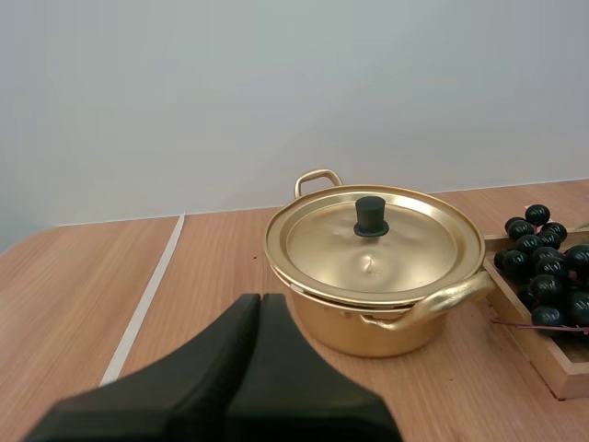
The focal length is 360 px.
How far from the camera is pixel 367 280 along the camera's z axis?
241 millimetres

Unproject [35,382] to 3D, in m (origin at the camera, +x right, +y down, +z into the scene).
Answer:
(-0.206, 0.128, 0.276)

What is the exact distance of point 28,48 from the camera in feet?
1.26

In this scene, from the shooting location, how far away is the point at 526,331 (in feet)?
0.85

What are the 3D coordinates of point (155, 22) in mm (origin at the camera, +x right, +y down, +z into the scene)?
(-155, -210, 378)

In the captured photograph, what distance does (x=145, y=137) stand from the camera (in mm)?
442

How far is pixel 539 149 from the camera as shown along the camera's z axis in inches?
18.67

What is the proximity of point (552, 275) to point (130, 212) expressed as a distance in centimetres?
48.5

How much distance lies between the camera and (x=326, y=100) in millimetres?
430

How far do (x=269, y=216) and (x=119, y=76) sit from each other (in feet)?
0.79

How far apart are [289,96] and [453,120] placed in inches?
8.21

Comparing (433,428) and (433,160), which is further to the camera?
(433,160)

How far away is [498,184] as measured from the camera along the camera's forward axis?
1.634 ft

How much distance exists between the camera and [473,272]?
235 millimetres

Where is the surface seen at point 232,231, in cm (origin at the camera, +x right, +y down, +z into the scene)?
(-8.6, 1.6, 45.1)

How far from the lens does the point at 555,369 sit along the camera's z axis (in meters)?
0.23

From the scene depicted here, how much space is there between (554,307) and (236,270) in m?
0.28

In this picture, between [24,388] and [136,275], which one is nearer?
[24,388]

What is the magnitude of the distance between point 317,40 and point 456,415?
37.5cm

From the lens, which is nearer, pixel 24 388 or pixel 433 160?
pixel 24 388

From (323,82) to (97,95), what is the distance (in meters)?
0.27
